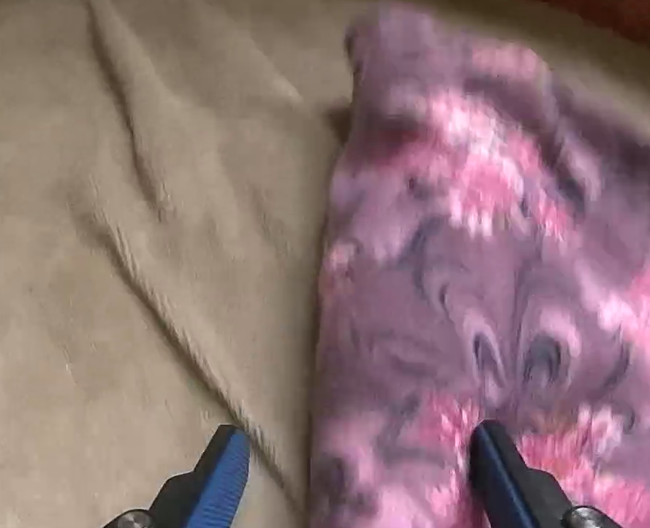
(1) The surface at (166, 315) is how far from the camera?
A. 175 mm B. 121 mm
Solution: A
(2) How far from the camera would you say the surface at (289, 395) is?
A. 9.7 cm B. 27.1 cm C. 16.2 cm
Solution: C
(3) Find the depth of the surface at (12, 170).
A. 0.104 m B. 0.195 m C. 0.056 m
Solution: B
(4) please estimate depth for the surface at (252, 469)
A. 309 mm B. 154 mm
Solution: B
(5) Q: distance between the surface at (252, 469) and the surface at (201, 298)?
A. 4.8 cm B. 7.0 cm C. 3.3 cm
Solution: B
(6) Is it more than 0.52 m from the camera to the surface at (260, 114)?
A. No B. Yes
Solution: A
